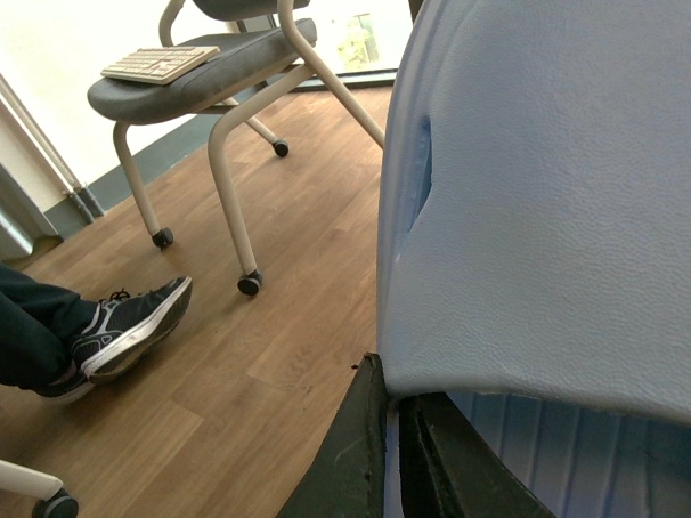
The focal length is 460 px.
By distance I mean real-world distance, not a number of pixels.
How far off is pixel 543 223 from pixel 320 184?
126.0 centimetres

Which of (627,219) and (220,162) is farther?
(220,162)

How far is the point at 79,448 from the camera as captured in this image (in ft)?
2.612

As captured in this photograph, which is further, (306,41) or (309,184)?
(309,184)

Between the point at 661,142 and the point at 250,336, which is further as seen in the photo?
the point at 250,336

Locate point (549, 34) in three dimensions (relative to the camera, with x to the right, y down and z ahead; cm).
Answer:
(3.5, -3.8, 7.8)

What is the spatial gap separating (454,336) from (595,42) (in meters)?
0.052

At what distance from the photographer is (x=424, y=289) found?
0.080 metres

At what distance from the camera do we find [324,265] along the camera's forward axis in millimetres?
1005

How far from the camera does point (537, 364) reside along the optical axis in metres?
0.064

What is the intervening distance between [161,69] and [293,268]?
0.469 metres

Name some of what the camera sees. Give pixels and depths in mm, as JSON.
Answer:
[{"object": "keyboard", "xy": [159, 63], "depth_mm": 821}, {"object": "grey chair", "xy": [209, 71], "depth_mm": 762}]

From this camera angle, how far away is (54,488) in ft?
2.274

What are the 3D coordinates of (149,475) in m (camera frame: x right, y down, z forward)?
(-0.312, 0.345, 0.712)

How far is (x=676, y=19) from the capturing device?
68 millimetres

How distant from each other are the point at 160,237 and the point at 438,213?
1.293m

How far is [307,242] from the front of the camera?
1.094 meters

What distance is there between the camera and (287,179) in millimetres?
1397
